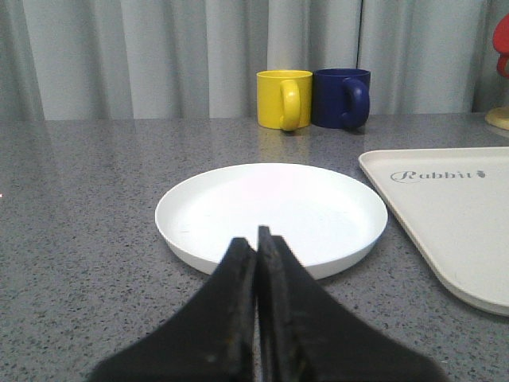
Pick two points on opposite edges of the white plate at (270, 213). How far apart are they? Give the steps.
Physical size ~ 17.7 cm
Edges: (154, 214), (385, 224)
Size in pixels = sqrt((385 - 154)**2 + (224 - 214)**2) = 231 px
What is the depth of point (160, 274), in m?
0.27
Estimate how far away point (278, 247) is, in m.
0.11
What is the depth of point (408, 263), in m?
0.27
